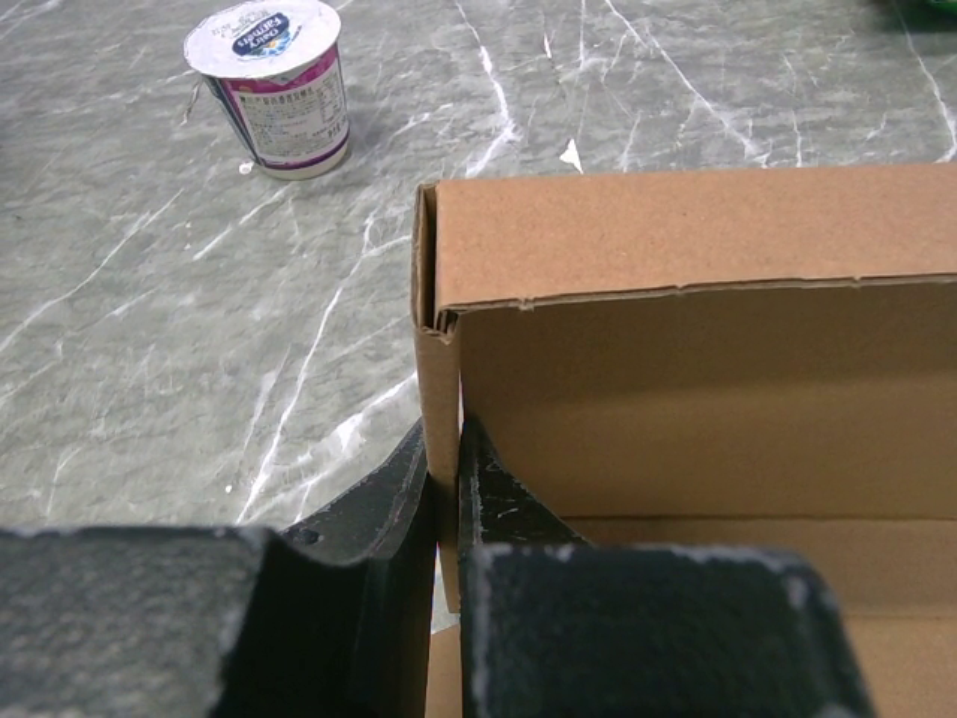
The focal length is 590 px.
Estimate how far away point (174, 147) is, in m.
0.34
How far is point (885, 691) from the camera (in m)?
0.17
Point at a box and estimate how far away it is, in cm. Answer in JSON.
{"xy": [703, 358], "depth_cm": 12.8}
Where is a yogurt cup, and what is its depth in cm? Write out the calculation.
Pixel: (263, 56)
Opposite edges: (213, 95), (343, 84)
Span in the image = √((343 − 213)² + (95 − 84)²) = 130 px
Actual span ≈ 6.0 cm
Depth = focal length × actual span / span in the image = 590 × 6.0 / 130 = 27.2 cm
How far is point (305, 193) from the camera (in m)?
0.30
